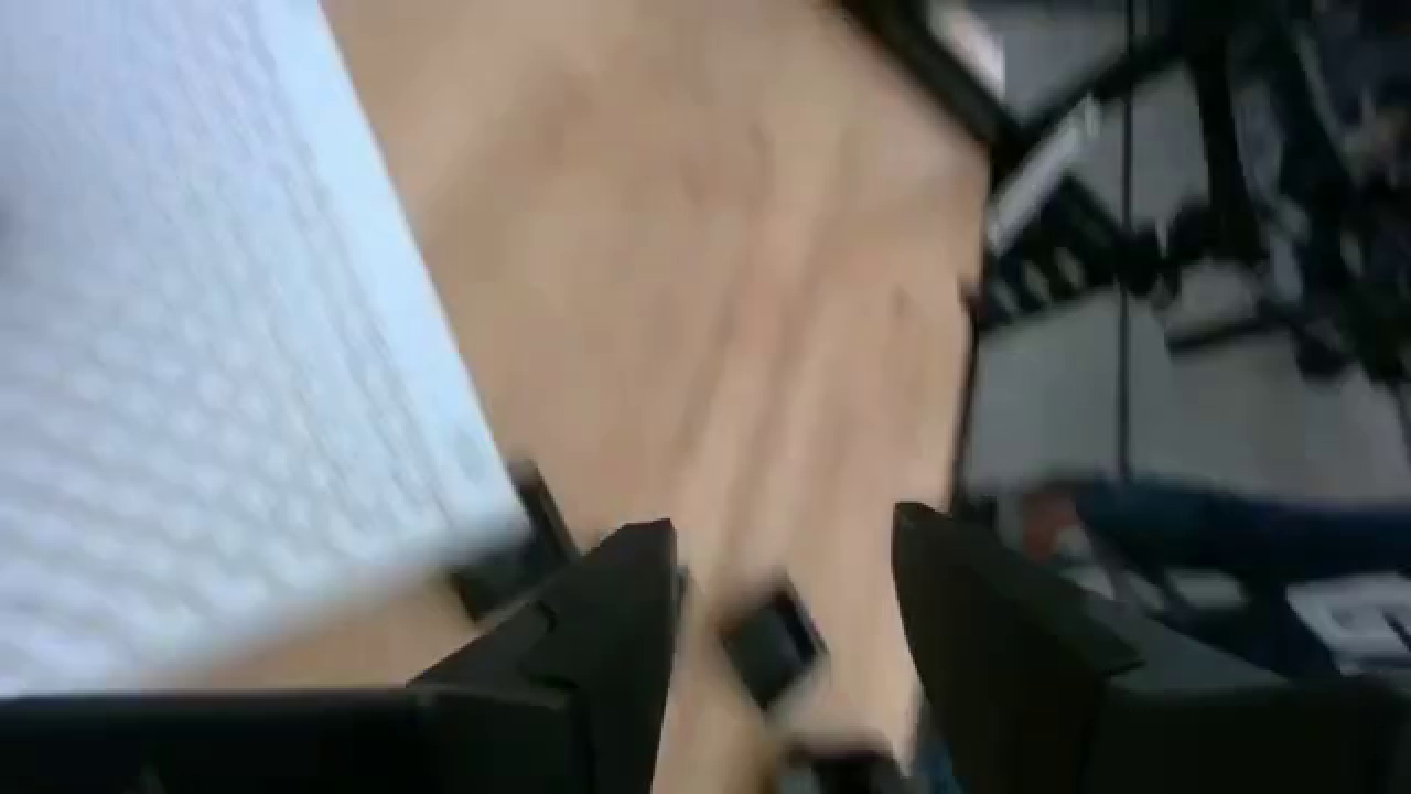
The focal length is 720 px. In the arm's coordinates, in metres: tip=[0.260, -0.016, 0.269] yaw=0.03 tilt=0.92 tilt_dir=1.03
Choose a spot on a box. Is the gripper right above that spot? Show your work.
Box: pixel (201, 331)
Spot straight below the gripper: (384, 636)
Gap right in the image ≈ -0.087 m
Gap up in the image ≈ 0.069 m
Image right, in the arm's axes = (cos(yaw), sin(yaw)) = (cos(0.03), sin(0.03)) = (1.000, 0.030)
Image up, in the arm's axes = (-sin(yaw), cos(yaw)) = (-0.030, 1.000)
Move = gap right × image right + gap up × image up = -0.087 × (1.000, 0.030) + 0.069 × (-0.030, 1.000) = (-0.089, 0.066) m
New position = tip + move = (0.260, -0.016) + (-0.089, 0.066) = (0.171, 0.050) m
Distance to move = √((-0.089)² + 0.066²) = 0.111 m
Lined up (within 0.02 m)? 0.111 ≥ 0.02, so no
